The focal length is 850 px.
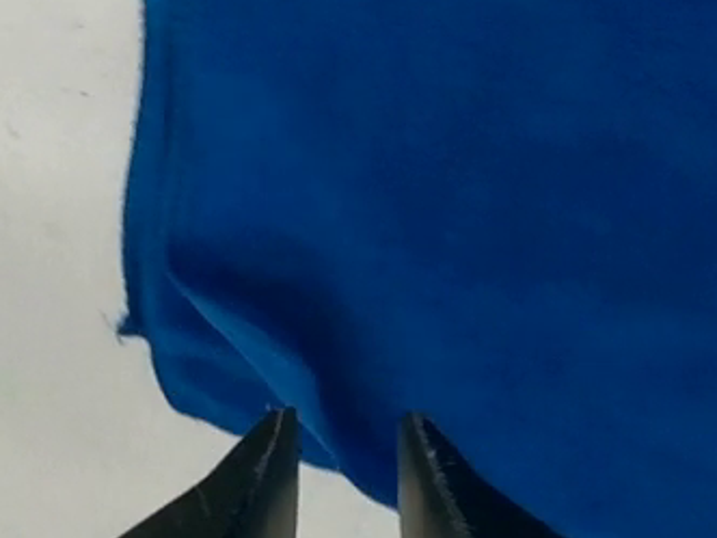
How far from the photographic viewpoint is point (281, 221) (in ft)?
0.720

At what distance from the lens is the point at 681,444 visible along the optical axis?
201mm

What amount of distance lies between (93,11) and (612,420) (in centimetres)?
16.7

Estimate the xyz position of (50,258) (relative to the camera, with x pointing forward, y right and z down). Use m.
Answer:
(0.258, -0.093, -0.003)

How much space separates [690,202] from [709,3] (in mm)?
40

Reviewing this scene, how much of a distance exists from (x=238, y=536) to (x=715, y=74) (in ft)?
0.434

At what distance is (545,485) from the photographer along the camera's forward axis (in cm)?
21.8

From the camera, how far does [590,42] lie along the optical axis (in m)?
0.175

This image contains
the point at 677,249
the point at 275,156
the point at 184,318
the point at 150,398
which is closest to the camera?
the point at 677,249

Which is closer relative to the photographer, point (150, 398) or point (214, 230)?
point (214, 230)

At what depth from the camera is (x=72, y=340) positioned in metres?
0.267

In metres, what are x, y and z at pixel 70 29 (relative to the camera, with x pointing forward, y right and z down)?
(0.226, -0.076, -0.063)

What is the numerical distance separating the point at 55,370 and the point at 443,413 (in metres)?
0.133

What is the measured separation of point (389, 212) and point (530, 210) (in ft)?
0.112

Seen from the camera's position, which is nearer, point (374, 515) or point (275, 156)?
point (275, 156)

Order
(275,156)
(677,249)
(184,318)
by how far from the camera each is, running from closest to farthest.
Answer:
(677,249)
(275,156)
(184,318)

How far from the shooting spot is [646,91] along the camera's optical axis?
0.175 m

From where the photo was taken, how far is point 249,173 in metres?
0.218

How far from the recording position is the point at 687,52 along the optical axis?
168 mm

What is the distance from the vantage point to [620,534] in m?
0.215

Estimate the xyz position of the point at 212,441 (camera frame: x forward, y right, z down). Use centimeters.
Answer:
(26.2, -4.5, 5.4)

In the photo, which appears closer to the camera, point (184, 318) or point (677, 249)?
point (677, 249)

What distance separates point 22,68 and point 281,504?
18.2 cm
